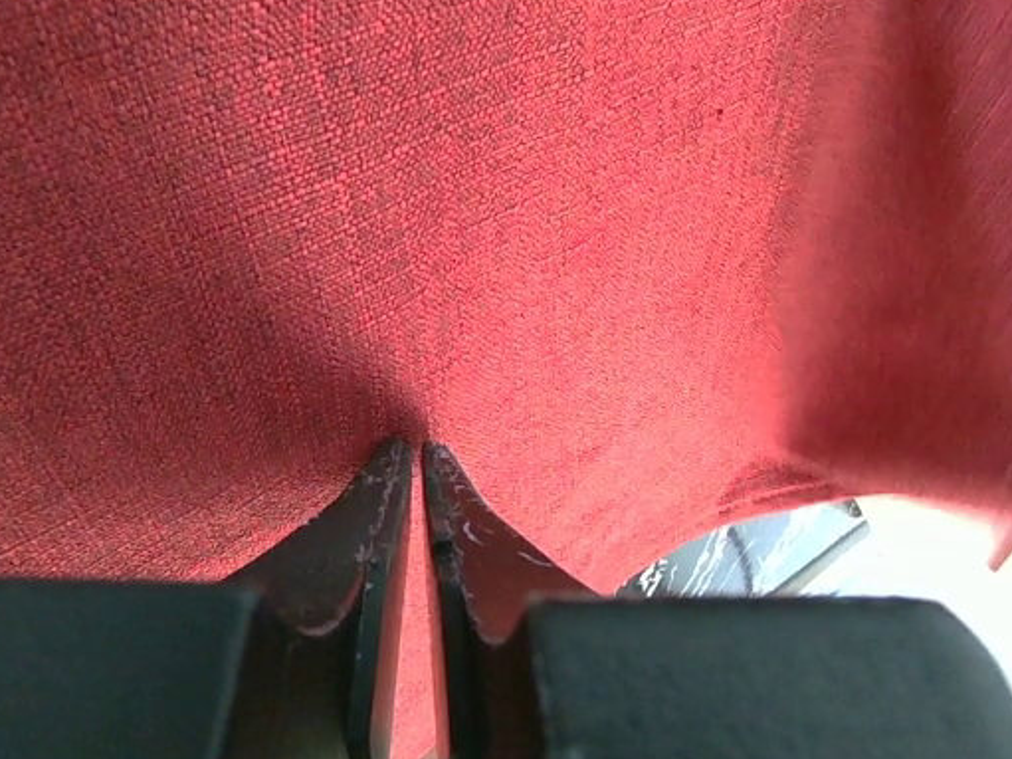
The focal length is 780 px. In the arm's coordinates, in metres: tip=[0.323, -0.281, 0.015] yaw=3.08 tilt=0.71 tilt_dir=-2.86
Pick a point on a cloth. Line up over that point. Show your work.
Cloth: at (630, 191)
Where the gripper would land: (410, 458)
Error right in the picture ≈ 0.056 m
Error up in the picture ≈ 0.040 m
Picture right, in the arm's axes = (cos(yaw), sin(yaw)) = (cos(3.08), sin(3.08)) = (-0.998, 0.062)
Picture up, in the arm's axes = (-sin(yaw), cos(yaw)) = (-0.062, -0.998)
Move = error right × picture right + error up × picture up = 0.056 × (-0.998, 0.062) + 0.040 × (-0.062, -0.998) = (-0.058, -0.036) m
Goal = tip + move = (0.323, -0.281) + (-0.058, -0.036) = (0.265, -0.317) m
Distance to move = √((-0.058)² + (-0.036)²) = 0.068 m
Lined up to begin with (within 0.02 m)? 0.068 ≥ 0.02, so no
